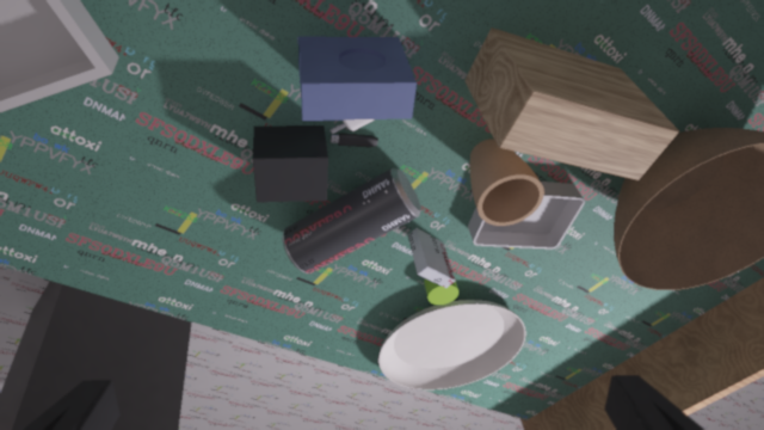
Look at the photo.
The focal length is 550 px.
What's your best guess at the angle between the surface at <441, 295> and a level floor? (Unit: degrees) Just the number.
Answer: 0
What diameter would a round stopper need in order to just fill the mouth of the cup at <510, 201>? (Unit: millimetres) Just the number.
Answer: 53
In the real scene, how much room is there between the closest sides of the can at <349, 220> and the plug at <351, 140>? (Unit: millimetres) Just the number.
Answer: 26
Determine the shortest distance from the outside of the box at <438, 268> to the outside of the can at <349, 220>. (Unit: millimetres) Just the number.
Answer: 49
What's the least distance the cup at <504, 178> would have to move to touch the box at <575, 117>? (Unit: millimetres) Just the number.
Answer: 38
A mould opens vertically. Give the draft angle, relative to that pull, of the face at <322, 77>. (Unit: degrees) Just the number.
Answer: 1
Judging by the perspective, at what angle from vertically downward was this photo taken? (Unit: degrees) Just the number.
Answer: 44
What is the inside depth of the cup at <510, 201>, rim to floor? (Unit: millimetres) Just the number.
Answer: 62
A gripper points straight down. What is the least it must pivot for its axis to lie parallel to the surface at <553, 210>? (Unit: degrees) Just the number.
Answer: 89
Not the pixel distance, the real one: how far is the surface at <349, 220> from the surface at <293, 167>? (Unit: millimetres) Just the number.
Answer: 83
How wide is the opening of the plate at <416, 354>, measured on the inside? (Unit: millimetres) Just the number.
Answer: 199
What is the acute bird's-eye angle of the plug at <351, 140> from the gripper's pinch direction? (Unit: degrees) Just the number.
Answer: 9
